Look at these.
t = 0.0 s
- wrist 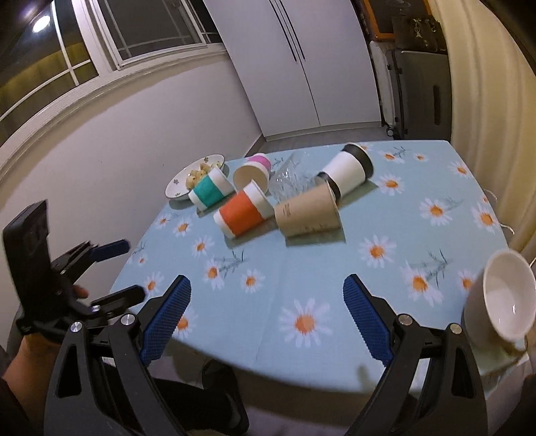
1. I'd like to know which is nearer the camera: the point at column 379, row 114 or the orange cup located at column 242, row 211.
The orange cup located at column 242, row 211, by the look of it.
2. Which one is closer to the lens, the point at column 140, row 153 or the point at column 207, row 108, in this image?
The point at column 140, row 153 is in front.
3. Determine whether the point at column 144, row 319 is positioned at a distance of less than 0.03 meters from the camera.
no
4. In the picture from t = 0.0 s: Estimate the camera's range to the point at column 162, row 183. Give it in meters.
It's about 0.854 meters away.
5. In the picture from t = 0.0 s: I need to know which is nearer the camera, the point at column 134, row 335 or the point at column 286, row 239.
Looks like the point at column 134, row 335.
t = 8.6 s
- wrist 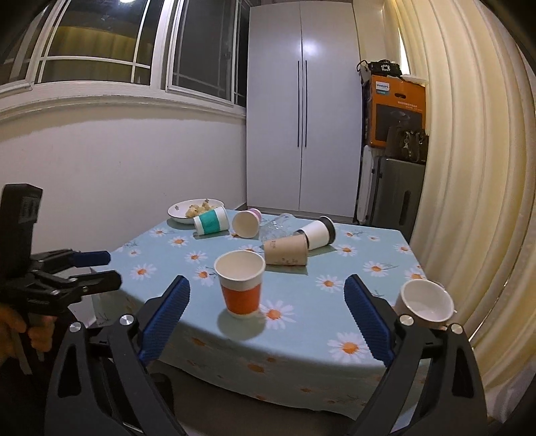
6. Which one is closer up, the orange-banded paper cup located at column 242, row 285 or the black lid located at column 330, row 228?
Looks like the orange-banded paper cup.
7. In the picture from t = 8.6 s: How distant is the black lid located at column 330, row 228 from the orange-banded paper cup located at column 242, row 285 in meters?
~0.301 meters
